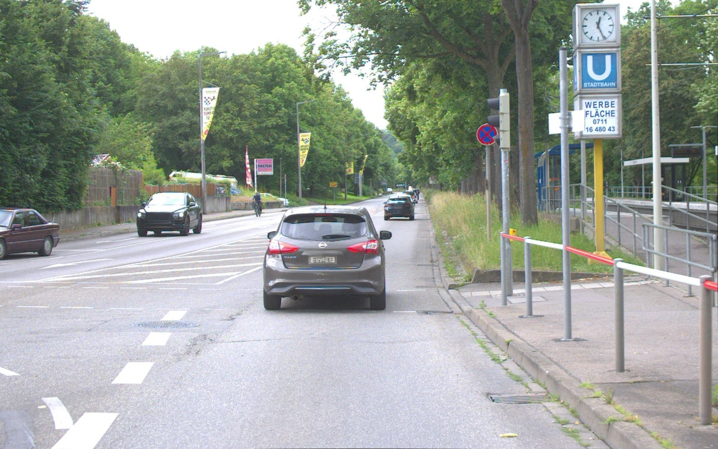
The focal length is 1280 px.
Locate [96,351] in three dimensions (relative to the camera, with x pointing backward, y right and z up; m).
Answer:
(-13.39, -2.72, -1.37)

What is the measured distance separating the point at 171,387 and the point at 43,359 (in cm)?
238

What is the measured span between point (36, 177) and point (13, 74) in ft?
18.5

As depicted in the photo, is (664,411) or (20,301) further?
(20,301)

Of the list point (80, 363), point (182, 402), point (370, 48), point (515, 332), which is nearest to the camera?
point (182, 402)

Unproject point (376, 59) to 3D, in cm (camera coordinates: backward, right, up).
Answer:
(-3691, 58, 459)

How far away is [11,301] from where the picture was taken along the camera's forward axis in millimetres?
20015

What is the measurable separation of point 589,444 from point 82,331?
8615 millimetres

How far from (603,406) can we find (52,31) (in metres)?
44.2

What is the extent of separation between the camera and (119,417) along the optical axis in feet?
30.7

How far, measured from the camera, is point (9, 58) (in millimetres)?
48085

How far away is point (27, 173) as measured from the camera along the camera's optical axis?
46.7 meters

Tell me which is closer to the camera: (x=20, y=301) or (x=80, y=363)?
(x=80, y=363)

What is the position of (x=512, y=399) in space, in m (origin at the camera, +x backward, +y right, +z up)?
(-10.47, 1.28, -1.46)

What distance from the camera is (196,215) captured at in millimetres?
51404

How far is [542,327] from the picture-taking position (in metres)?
14.9

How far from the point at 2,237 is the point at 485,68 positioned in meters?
16.3

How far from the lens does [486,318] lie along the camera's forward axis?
16.7 meters

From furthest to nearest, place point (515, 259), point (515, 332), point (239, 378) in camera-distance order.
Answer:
point (515, 259), point (515, 332), point (239, 378)

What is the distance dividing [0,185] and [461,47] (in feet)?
58.9

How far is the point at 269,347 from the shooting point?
1414cm

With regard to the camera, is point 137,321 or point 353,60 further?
point 353,60

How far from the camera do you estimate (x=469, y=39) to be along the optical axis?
39253mm
